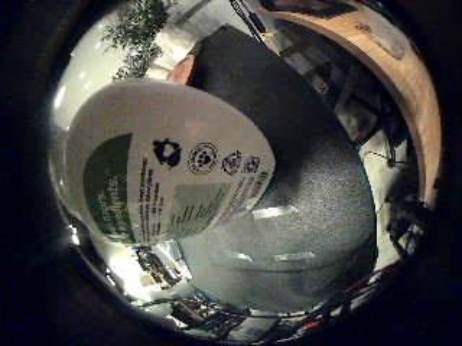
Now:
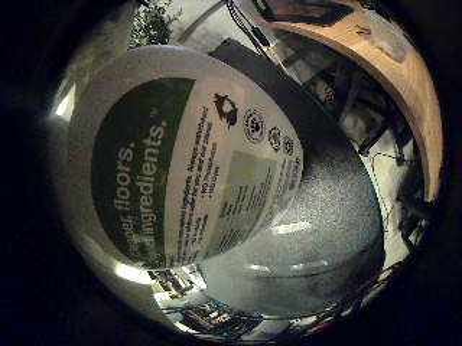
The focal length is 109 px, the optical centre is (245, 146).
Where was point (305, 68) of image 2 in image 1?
[304, 61]
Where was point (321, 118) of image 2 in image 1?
[312, 99]
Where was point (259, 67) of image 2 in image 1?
[253, 50]
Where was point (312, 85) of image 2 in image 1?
[309, 79]
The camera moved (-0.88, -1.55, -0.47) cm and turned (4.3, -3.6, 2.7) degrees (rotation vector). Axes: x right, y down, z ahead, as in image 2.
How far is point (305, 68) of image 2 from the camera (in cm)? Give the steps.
In image 1: (304, 61)
Lens distortion: too large to triangulate
Depth ≈ 61.5 cm
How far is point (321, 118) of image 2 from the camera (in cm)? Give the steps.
In image 1: (312, 99)
Lens distortion: too large to triangulate
Depth ≈ 10.5 cm
